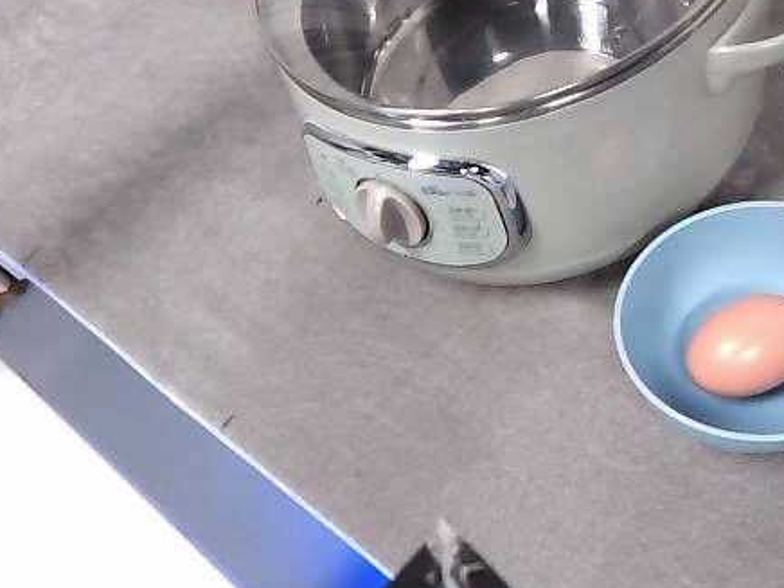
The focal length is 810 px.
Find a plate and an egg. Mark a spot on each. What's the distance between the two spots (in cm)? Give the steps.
Plate: pixel (660, 378), depth ≈ 38.5 cm
Egg: pixel (752, 344), depth ≈ 36.1 cm
Offset across the image ≈ 3.7 cm
Depth offset = 38.5 - 36.1 = 2.4 cm
Total distance = √(offset across the image² + depth offset²) = √(3.7² + 2.4²) = 4.4 cm
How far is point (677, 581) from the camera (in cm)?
36.2
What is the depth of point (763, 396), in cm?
38.1
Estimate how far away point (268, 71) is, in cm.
57.8
